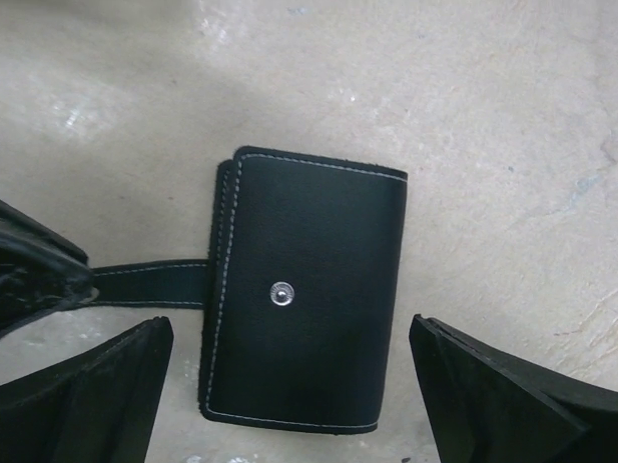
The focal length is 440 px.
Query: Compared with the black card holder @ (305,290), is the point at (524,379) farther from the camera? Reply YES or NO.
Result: NO
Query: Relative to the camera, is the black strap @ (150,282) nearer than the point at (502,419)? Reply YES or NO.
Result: NO
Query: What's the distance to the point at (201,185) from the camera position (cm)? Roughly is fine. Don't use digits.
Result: Eighteen centimetres
